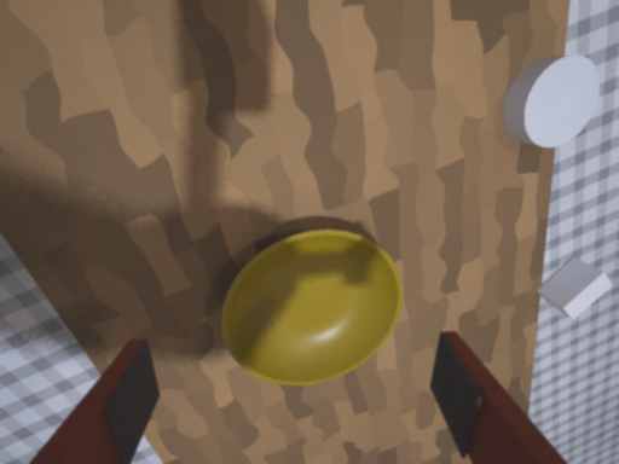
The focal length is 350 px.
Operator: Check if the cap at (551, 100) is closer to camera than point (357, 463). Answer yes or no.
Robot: Yes.
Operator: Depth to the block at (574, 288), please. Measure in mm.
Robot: About 257 millimetres.
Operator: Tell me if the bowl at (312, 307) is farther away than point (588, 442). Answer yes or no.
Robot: No.
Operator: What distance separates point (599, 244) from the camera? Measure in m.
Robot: About 0.274 metres.
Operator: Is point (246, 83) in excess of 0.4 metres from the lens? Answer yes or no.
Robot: No.
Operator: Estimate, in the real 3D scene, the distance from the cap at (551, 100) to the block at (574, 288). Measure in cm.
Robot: About 14.6 centimetres.
